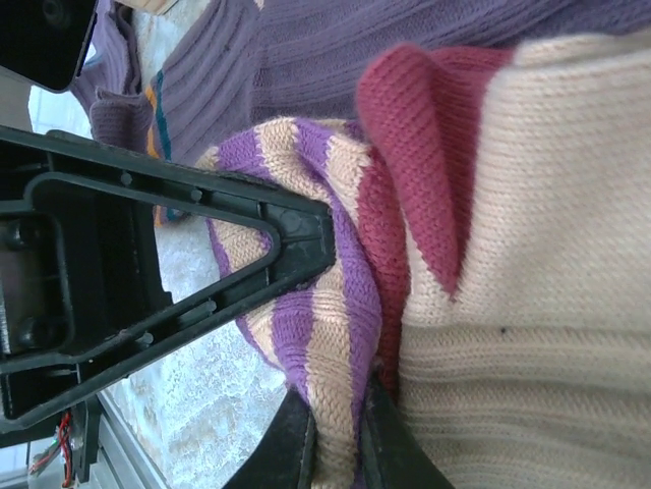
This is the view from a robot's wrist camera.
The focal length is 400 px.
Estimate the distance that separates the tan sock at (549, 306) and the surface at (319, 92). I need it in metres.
Around 0.088 m.

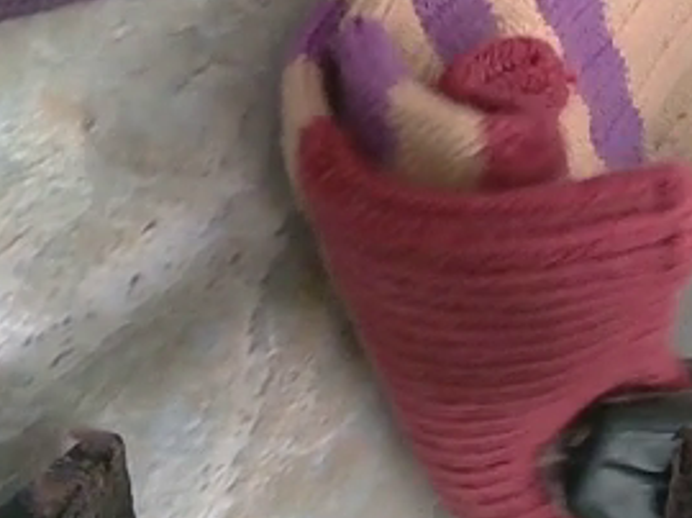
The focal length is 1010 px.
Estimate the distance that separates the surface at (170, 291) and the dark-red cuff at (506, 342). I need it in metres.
Around 0.036 m.

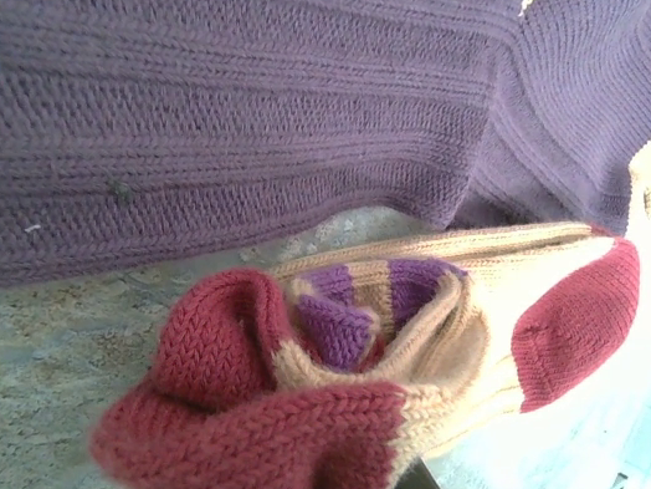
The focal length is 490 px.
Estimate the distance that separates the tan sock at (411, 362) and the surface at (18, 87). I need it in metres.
Around 0.070 m.

